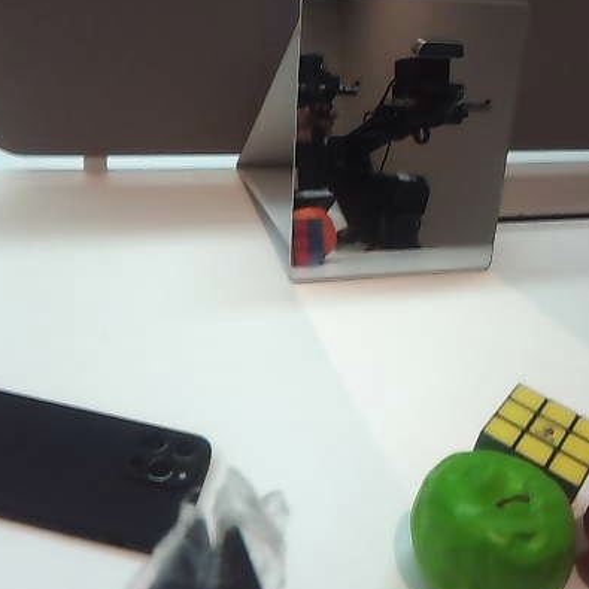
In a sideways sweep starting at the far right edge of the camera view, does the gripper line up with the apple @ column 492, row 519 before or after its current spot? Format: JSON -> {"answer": "before"}
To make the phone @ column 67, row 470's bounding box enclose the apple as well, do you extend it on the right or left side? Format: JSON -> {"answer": "right"}
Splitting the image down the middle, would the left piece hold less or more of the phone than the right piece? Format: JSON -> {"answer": "more"}
